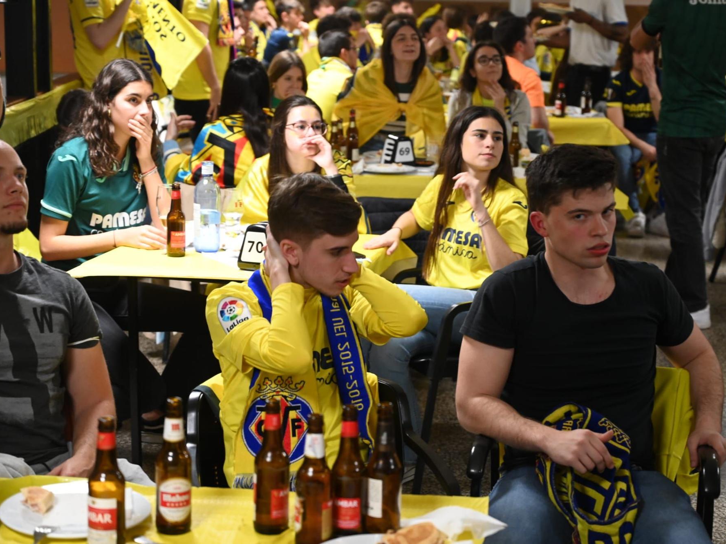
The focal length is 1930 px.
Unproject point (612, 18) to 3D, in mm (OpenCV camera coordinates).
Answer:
(2183, -2222, 16827)

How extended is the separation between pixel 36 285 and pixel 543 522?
1.25 metres

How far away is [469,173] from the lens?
7.04 meters

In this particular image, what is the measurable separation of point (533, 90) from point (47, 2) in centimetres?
368

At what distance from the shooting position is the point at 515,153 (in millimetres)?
9994

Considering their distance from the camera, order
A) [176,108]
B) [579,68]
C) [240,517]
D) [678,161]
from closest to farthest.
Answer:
1. [240,517]
2. [678,161]
3. [176,108]
4. [579,68]

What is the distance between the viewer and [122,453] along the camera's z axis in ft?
22.5

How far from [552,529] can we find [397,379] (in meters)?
2.49

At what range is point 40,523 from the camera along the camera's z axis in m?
3.12

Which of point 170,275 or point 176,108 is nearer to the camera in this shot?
point 170,275

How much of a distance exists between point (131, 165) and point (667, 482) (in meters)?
3.42

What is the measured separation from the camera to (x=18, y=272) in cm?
424

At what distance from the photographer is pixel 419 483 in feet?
19.4

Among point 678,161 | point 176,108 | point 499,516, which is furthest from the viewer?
point 176,108

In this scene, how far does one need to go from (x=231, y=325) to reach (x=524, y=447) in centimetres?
68

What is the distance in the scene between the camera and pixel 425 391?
8.37 meters

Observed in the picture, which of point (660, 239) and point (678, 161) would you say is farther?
point (660, 239)

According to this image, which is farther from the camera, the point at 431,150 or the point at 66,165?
the point at 431,150

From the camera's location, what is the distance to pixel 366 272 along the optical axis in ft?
15.1

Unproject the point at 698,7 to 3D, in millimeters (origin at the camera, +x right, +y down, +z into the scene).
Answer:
(1616, -1274, 9269)

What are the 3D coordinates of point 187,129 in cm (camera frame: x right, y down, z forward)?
(-113, -92, 1238)

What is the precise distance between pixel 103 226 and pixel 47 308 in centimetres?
269

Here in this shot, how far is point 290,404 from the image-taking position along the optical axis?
4.13 meters
